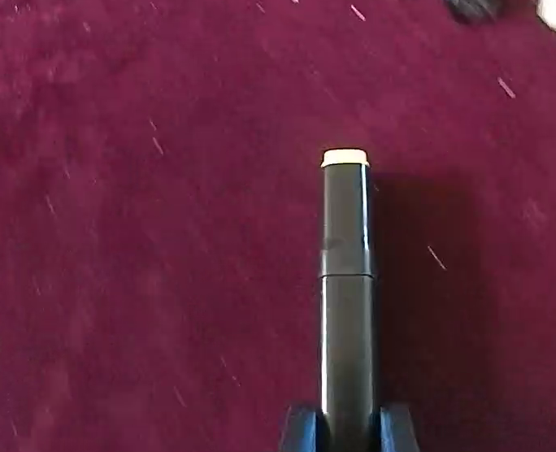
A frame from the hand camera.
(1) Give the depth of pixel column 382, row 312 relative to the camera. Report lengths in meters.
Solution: About 0.118 m.
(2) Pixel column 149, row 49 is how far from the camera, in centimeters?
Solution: Around 16.3 cm.
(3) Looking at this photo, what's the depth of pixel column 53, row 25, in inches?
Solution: It's about 7.2 in away.
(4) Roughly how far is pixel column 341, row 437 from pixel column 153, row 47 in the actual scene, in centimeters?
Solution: That's roughly 13.7 cm.
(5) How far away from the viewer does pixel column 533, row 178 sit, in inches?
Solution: Approximately 4.8 in.
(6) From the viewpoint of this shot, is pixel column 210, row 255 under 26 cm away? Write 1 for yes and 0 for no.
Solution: 1
